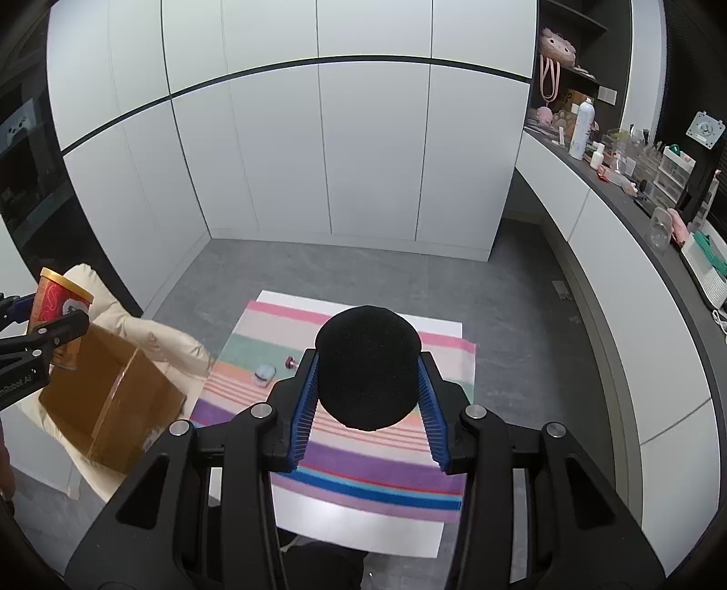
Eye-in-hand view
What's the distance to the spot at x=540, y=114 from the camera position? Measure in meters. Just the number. 1.04
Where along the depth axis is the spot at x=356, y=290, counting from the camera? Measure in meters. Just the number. 1.46
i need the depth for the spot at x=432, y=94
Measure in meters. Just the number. 0.99
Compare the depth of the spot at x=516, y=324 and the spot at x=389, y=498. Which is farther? spot at x=516, y=324
